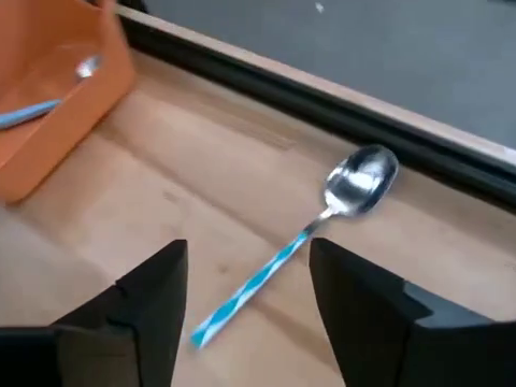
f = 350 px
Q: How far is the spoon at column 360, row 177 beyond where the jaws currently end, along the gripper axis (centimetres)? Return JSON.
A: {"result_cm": 12.1}
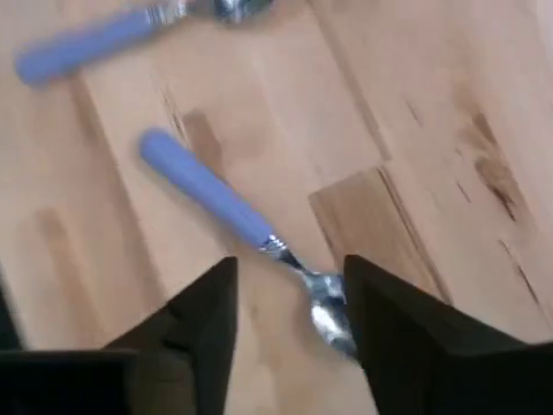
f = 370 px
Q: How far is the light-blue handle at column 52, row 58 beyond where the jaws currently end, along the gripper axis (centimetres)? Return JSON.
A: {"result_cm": 12.0}
